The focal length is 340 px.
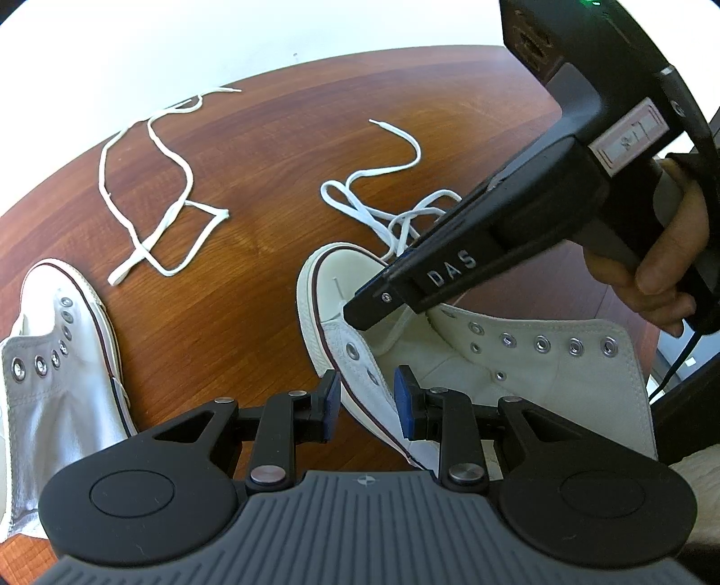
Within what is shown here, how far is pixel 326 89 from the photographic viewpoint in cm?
45.0

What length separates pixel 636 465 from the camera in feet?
0.161

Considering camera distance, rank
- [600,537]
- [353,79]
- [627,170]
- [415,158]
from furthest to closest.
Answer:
[353,79], [415,158], [627,170], [600,537]

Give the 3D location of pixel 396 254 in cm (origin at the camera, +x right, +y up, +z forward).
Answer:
(2.4, 3.7, 29.3)

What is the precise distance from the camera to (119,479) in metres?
0.045

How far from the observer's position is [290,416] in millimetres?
93

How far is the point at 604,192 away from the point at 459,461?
83 millimetres

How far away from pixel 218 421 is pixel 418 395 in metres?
0.068

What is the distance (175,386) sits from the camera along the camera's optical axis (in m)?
0.209

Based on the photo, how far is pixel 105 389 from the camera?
16.2cm

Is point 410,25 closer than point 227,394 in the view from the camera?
No

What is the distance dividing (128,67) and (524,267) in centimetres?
56.2

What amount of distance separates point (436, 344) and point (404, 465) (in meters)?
0.087

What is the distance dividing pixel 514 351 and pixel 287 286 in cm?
17.6

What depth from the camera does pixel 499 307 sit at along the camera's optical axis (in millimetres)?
289

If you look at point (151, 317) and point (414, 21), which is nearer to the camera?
point (151, 317)

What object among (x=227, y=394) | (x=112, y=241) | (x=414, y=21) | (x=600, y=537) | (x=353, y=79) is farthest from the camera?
(x=414, y=21)

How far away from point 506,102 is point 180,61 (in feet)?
1.921

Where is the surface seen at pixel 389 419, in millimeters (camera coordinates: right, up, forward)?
(12, -71, 189)

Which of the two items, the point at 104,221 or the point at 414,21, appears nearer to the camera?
the point at 104,221

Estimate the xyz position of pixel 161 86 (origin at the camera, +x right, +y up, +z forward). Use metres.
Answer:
(-0.303, 0.308, 0.353)

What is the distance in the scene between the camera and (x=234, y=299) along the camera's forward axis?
0.252 metres

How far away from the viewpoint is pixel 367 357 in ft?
0.615
